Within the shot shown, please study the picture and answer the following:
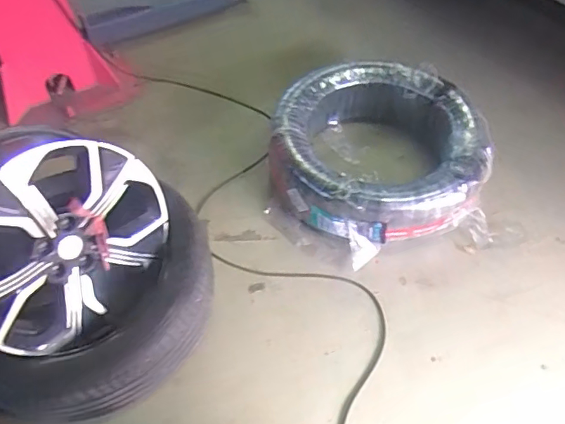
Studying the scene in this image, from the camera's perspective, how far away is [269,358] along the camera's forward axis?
1.39m

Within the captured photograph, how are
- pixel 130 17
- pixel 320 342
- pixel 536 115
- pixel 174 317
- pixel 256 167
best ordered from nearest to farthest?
1. pixel 174 317
2. pixel 320 342
3. pixel 256 167
4. pixel 536 115
5. pixel 130 17

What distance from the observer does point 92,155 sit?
112.8 centimetres

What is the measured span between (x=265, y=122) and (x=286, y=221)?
0.51 metres

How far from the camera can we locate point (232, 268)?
5.143 feet

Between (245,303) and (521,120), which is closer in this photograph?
(245,303)

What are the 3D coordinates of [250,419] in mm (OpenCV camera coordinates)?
(-81, 529, 1282)

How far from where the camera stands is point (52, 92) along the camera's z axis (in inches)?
81.40

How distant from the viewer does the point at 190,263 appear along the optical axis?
129.6 cm

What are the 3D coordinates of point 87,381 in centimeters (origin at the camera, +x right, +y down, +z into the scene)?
(-43.3, 37.8, 111.4)

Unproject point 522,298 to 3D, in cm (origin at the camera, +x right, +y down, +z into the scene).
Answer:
(69.7, 25.0, 147.5)

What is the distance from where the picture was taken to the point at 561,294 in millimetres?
1486

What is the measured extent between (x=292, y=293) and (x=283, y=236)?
0.723 ft

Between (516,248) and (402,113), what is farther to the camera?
(402,113)

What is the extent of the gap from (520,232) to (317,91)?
0.83 m

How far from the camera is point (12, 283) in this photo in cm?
105.3

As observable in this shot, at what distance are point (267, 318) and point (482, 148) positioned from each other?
32.54 inches

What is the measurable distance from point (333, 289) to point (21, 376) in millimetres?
842

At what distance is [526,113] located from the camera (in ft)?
6.57

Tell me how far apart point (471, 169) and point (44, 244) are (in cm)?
117.5

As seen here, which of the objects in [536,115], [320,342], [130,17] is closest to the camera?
[320,342]

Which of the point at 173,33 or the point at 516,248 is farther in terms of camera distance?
the point at 173,33

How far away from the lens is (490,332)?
142.0cm
